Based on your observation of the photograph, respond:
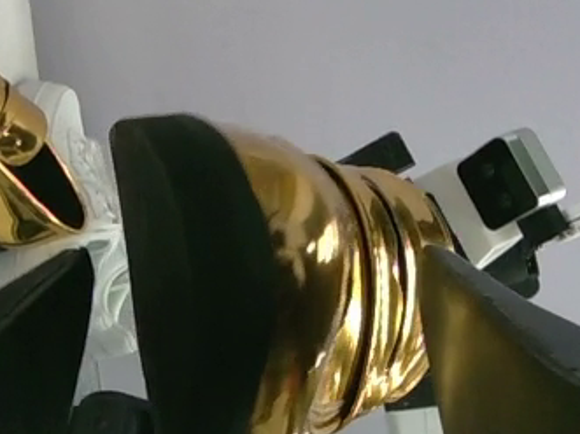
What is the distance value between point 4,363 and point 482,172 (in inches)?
11.89

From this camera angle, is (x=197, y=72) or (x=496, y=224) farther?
(x=197, y=72)

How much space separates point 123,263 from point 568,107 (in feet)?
1.78

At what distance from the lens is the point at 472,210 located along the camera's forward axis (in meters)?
0.36

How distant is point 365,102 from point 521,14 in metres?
0.20

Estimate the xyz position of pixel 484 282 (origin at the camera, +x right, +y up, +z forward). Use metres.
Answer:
(0.034, -0.011, 0.122)

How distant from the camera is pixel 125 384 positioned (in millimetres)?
938

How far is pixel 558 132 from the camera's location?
824 millimetres

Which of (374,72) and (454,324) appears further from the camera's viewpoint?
(374,72)

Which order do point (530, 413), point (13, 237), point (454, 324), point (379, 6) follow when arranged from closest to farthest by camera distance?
point (530, 413), point (454, 324), point (13, 237), point (379, 6)

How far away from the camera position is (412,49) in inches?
31.57

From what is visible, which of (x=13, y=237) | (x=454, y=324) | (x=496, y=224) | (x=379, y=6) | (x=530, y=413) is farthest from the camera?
(x=379, y=6)

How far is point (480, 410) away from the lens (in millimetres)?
108

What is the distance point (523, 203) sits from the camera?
0.35 meters

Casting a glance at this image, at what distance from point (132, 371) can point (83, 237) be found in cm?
37.1

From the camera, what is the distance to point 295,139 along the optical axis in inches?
32.68

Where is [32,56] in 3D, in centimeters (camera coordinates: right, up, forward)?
(-28.8, 17.9, 73.9)

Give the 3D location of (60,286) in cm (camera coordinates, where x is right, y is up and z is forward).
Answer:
(-4.2, -1.3, 12.5)

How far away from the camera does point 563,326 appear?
0.332 feet

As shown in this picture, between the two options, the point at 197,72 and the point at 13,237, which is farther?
the point at 197,72

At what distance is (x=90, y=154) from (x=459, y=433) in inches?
24.53

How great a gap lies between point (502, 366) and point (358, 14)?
74.2 centimetres

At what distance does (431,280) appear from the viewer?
13.7 centimetres
